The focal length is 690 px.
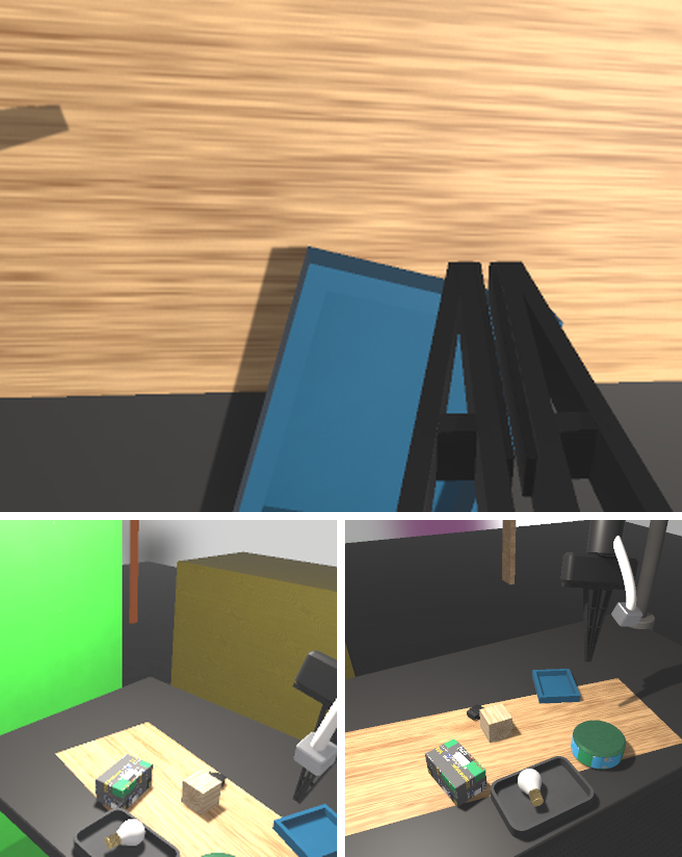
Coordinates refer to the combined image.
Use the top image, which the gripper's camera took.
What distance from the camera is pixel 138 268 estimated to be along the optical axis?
208mm

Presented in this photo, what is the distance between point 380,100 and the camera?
197 mm

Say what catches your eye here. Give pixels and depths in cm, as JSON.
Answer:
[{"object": "tray", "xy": [350, 420], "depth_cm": 22.7}]

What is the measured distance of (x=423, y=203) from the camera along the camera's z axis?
208 mm

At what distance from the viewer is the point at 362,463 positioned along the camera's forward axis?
0.232 metres

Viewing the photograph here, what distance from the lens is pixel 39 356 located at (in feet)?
0.705

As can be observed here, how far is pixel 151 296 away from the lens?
0.211 meters

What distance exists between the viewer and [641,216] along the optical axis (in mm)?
215
